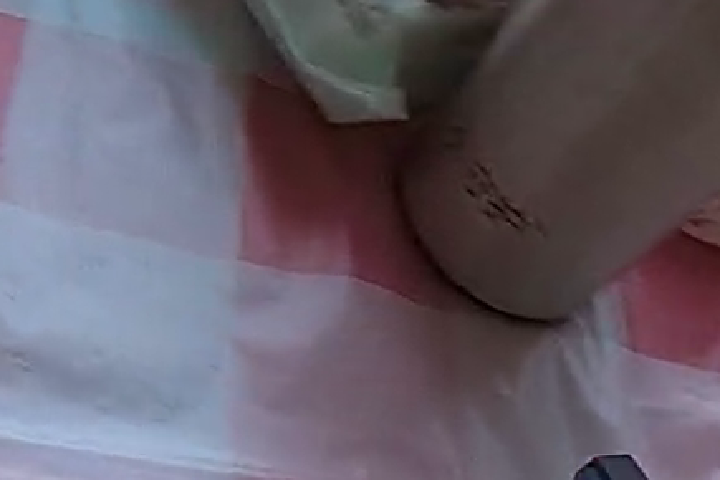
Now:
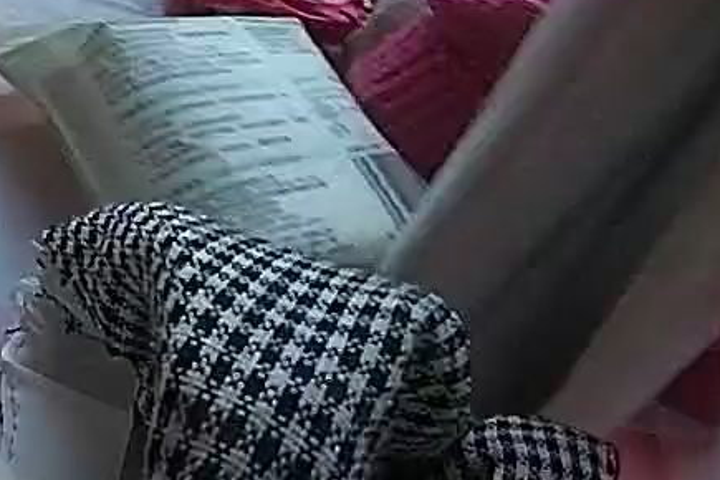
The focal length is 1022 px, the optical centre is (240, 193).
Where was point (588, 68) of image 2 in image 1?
out of view
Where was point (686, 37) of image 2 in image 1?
out of view
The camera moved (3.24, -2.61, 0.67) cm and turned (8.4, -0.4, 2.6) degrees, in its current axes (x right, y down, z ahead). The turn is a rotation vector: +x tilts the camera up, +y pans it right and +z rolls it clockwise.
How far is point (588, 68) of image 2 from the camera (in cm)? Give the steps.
Same point in image 1: out of view, so can't triangulate
Depth ≈ 15.4 cm
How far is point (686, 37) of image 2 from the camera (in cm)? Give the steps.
Same point in image 1: out of view, so can't triangulate
Depth ≈ 13.8 cm
